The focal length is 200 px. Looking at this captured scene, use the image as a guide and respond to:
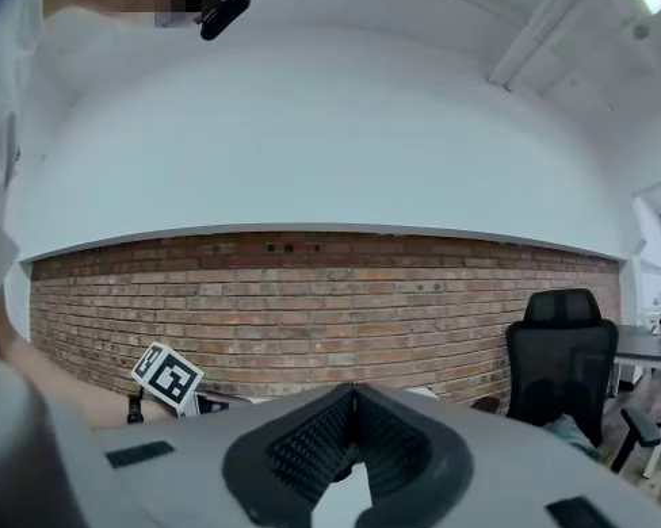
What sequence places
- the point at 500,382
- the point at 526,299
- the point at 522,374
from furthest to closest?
the point at 526,299 → the point at 500,382 → the point at 522,374

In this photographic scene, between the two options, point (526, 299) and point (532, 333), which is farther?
point (526, 299)

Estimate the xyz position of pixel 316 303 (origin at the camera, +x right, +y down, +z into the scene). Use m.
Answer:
(-0.058, 0.158, 0.804)

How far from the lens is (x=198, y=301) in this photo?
0.80 m

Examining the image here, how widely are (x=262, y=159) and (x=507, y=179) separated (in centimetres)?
118.2

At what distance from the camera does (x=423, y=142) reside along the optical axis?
81.6 cm

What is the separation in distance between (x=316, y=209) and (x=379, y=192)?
0.828 ft

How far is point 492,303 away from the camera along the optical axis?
2.637 feet

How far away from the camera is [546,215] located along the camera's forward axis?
2.523 feet

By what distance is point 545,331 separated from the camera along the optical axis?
0.57 m

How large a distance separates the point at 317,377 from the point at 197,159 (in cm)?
104.4

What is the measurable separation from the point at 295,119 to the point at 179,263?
0.81 m

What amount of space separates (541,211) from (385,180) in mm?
929

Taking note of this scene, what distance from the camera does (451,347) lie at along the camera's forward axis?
2.513ft

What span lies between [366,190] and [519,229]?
0.78 meters

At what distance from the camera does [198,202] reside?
745mm

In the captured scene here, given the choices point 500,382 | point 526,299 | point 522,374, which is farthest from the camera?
point 526,299

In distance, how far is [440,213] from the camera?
746 millimetres

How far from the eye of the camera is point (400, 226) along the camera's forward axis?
74.2cm

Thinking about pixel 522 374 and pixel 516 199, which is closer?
pixel 522 374

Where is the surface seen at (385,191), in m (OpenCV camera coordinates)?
(0.208, -0.285, 0.759)

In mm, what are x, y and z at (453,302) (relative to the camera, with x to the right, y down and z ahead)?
(546, 170, 806)
